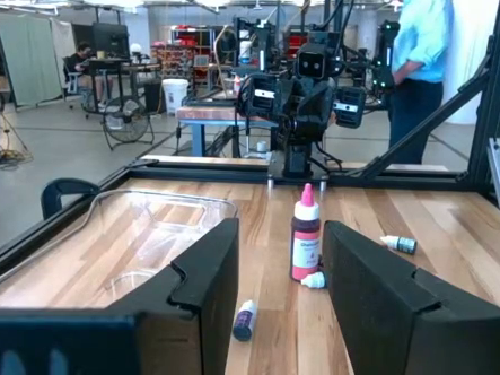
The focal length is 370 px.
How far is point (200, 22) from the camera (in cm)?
462.8
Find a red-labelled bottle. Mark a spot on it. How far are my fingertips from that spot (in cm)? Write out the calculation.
Where the fingertips would meet: at (288, 238), depth ≈ 11.0 cm
Red-labelled bottle: at (305, 221), depth ≈ 41.7 cm
Ahead = object depth − fingertip depth = 41.7 − 11.0 = 30.7 cm
Right of the fingertips ≈ 4.8 cm
Down from the fingertips ≈ 3.5 cm
Distance = √(ahead² + right² + down²) = √(30.7² + 4.8² + 3.5²) = 31.3 cm
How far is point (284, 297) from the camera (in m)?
0.416
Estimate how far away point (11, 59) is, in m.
4.490
